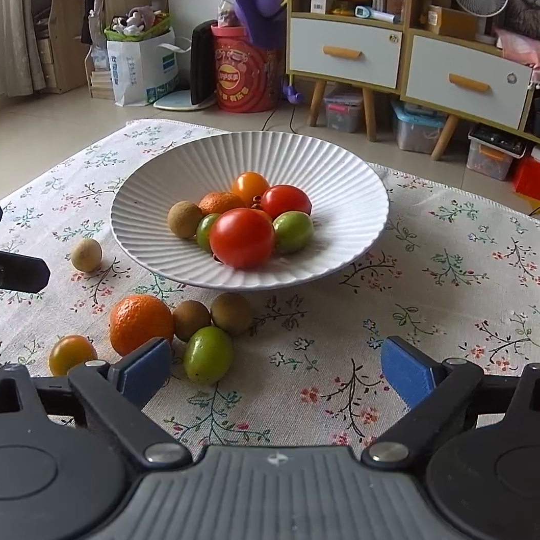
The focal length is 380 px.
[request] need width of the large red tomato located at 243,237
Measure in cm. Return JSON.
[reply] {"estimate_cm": 4.0}
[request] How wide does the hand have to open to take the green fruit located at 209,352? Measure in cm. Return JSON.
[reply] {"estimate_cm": 2.6}
